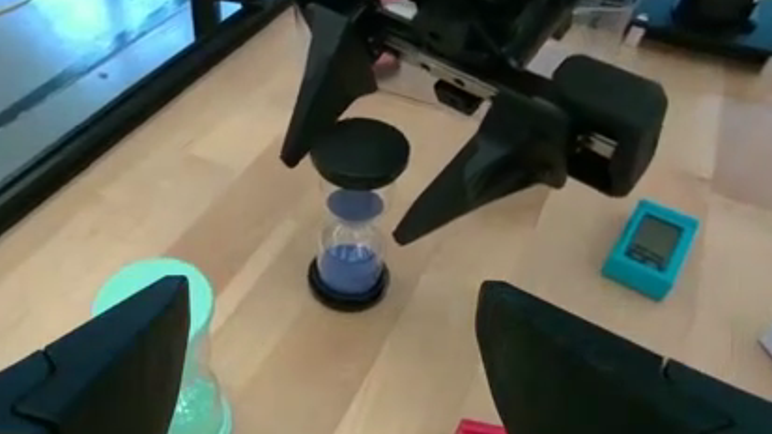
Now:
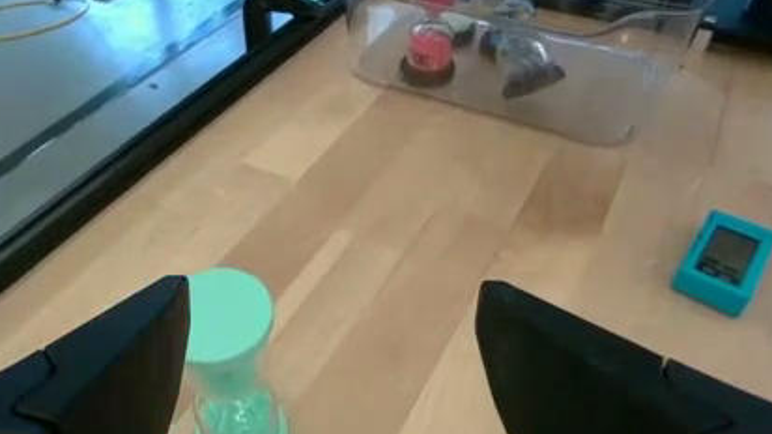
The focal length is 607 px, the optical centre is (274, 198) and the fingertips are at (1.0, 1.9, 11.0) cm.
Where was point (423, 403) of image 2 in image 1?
[365, 391]
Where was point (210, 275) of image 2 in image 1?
[153, 266]
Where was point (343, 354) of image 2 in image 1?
[287, 344]
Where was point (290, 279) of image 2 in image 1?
[236, 269]
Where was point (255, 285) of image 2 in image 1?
[198, 275]
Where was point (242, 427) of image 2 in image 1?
[184, 418]
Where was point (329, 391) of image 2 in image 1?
[273, 381]
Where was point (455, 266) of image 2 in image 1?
[398, 256]
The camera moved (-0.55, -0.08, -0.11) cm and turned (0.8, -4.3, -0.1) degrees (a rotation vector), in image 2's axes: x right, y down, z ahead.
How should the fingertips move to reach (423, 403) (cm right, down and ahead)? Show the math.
Match in image 1: (365, 391)
Lens distortion: small
With the camera's turn undone = (365, 391) rotated by (-0.8, 4.3, 0.1) degrees = (412, 403)
Shift in x = 412 − 423 = -11 px
Pixels from centre = 412 − 274 = 138 px
Depth = (focal length × move right − pixels from centre × move ahead) ÷ shift = (607 × (-0.55) − 138 × (-0.11)) ÷ (-11) = (-333.85 − (-15.18)) ÷ (-11) = -318.67 ÷ (-11) = 29.0 cm
Right of the camera = (x − centre x) × depth ÷ focal length = (423 − 274) × 29.0 ÷ 607 = 7.1 cm
Down from the camera = (y − centre y) × depth ÷ focal length = (403 − 198) × 29.0 ÷ 607 = 9.8 cm
From the fingertips = (right, down, depth) − fingertips = (7.1, 9.8, 29.0) − (1.0, 1.9, 11.0) = (6.1, 7.9, 18.0) cm
If I closed now, would that point be between the fingertips? no
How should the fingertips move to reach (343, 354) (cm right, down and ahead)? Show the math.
Match in image 1: (287, 344)
Lens distortion: small
With the camera's turn undone = (287, 344) rotated by (-0.8, 4.3, 0.1) degrees = (333, 354)
Shift in x = 333 − 343 = -10 px
Pixels from centre = 333 − 274 = 59 px
Depth = (focal length × move right − pixels from centre × move ahead) ÷ shift = (607 × (-0.55) − 59 × (-0.11)) ÷ (-10) = (-333.85 − (-6.49)) ÷ (-10) = -327.36 ÷ (-10) = 32.7 cm
Right of the camera = (x − centre x) × depth ÷ focal length = (343 − 274) × 32.7 ÷ 607 = 3.7 cm
Down from the camera = (y − centre y) × depth ÷ focal length = (354 − 198) × 32.7 ÷ 607 = 8.4 cm
From the fingertips = (right, down, depth) − fingertips = (3.7, 8.4, 32.7) − (1.0, 1.9, 11.0) = (2.7, 6.5, 21.7) cm
If I closed now, would that point be between the fingertips? no
